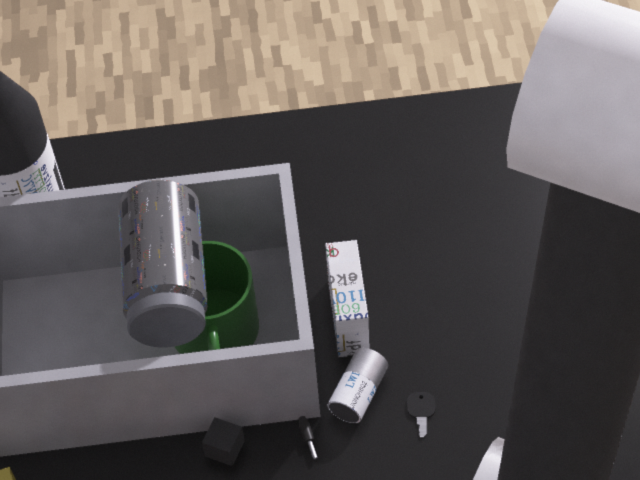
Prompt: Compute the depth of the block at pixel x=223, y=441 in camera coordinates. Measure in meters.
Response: 1.28

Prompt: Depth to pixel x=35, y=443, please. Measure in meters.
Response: 1.30

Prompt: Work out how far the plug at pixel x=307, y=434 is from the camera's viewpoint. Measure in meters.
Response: 1.30

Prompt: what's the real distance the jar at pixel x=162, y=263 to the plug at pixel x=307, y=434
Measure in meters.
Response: 0.21

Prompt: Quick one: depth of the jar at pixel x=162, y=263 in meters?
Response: 1.24

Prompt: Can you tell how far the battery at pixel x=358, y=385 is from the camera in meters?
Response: 1.30

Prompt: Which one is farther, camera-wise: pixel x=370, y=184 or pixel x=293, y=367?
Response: pixel x=370, y=184

